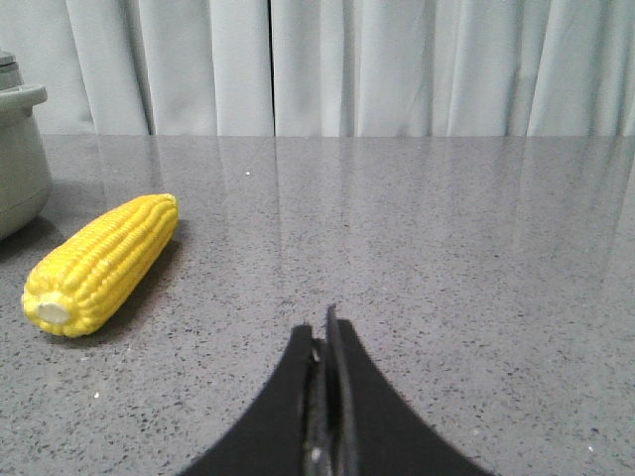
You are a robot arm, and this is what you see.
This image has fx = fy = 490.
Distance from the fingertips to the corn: 19.8 cm.
